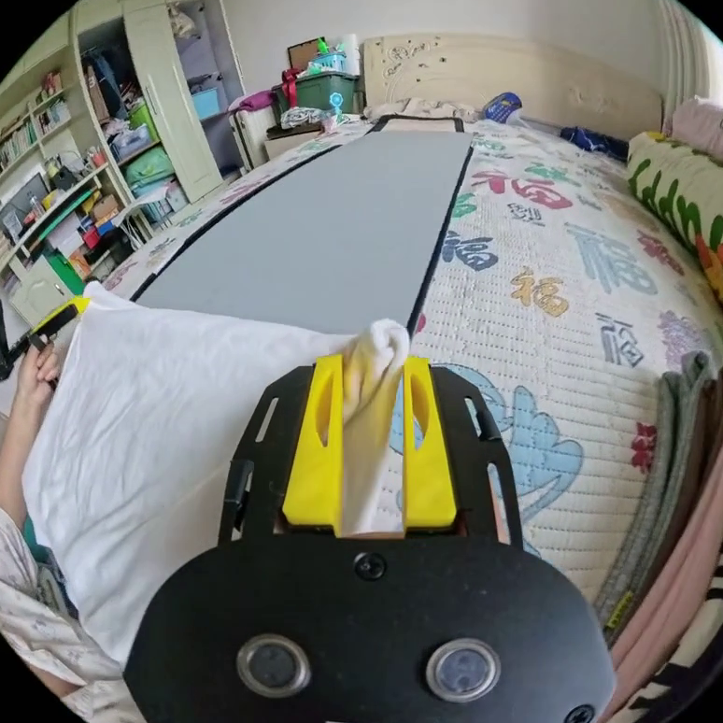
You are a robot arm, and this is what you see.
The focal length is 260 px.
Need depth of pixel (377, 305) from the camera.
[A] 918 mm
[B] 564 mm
[B] 564 mm
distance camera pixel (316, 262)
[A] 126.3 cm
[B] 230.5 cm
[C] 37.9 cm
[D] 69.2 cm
[D] 69.2 cm
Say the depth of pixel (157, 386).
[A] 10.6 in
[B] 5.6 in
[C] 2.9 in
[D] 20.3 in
[D] 20.3 in
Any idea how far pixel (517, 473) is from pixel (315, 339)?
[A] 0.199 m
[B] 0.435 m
[B] 0.435 m
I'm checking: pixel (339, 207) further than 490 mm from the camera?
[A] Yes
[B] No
[A] Yes
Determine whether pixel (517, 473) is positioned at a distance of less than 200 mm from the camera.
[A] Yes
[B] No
[B] No
